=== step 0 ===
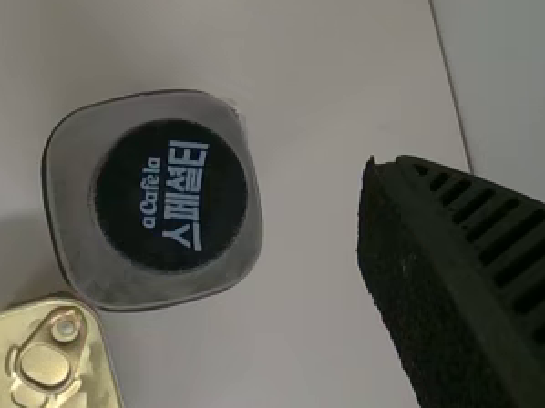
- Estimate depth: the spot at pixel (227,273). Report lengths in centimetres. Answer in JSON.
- {"result_cm": 21.6}
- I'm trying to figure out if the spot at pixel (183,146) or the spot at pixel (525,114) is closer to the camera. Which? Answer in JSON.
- {"result": "spot at pixel (183,146)"}
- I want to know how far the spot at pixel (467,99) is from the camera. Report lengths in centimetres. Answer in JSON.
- {"result_cm": 36.7}
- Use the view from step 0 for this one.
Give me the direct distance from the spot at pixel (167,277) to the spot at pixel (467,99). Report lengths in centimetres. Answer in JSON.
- {"result_cm": 23.5}
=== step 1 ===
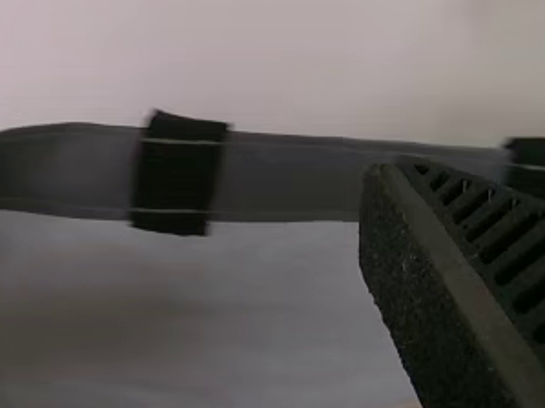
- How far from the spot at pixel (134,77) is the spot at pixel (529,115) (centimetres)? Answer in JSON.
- {"result_cm": 23.7}
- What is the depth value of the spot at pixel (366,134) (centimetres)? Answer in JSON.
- {"result_cm": 53.2}
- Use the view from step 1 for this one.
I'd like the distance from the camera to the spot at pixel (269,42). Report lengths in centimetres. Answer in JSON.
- {"result_cm": 44.5}
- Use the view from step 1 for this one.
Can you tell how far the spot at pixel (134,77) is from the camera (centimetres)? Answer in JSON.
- {"result_cm": 44.4}
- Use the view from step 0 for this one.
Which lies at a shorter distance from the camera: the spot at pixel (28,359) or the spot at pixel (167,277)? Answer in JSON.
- {"result": "spot at pixel (167,277)"}
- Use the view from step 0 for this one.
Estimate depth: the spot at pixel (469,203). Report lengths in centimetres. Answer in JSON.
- {"result_cm": 10.3}
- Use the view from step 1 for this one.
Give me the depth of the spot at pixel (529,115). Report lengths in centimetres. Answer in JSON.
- {"result_cm": 43.8}
